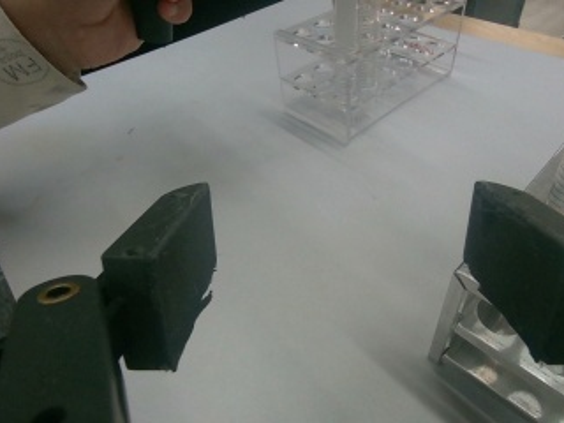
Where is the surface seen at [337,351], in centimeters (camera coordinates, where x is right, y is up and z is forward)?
(2.8, -7.1, 19.2)

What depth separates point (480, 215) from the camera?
0.09 meters

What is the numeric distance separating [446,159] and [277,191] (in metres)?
0.13

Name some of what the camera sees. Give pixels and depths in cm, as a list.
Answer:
- counter (319, 265): 23.1 cm

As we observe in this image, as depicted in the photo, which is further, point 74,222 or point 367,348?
point 74,222

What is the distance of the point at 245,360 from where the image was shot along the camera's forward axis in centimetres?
19.6

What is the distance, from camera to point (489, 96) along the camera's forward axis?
0.34 metres

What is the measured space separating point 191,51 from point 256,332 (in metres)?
0.39

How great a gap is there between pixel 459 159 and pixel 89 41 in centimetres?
25.9

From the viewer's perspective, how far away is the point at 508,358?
13.8 centimetres

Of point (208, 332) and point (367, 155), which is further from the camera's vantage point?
point (367, 155)

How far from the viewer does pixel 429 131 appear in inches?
12.19

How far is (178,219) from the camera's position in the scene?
8.4 cm

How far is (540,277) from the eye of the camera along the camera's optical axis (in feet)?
0.23

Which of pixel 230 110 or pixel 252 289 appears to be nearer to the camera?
pixel 252 289

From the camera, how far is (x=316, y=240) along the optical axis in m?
0.24

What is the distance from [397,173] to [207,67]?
0.27 metres

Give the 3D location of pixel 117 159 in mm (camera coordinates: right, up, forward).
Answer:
(-137, 44, 332)
